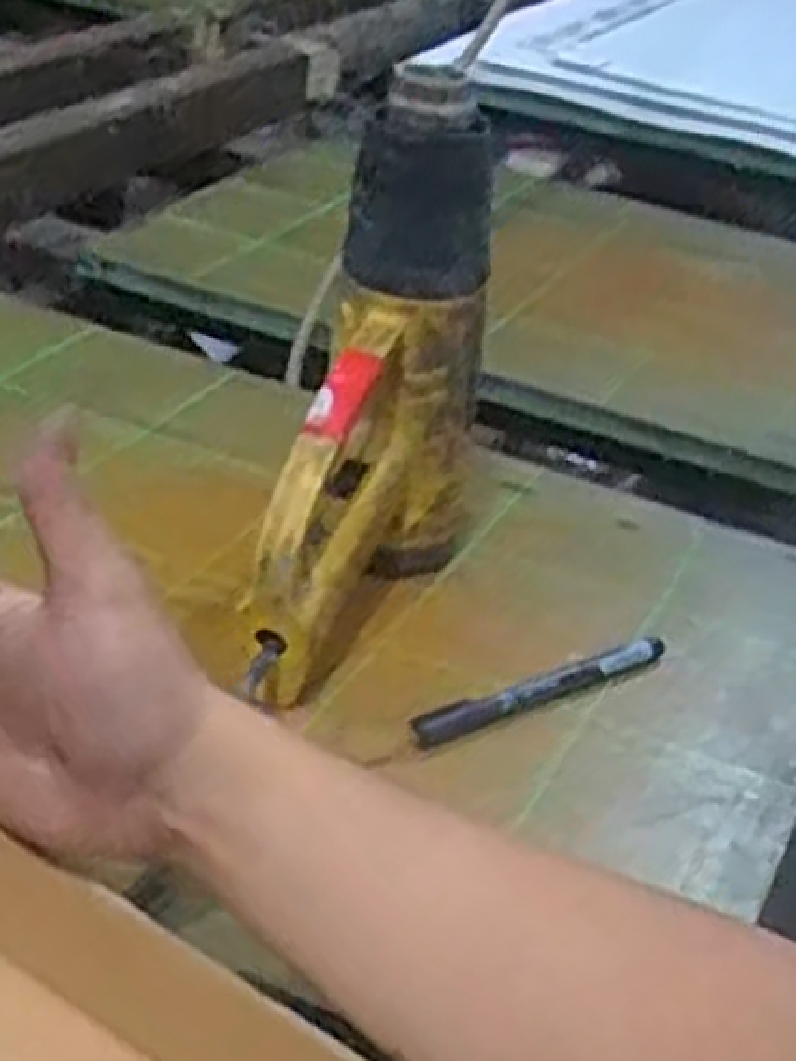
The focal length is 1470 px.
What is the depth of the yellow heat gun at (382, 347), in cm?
63.5
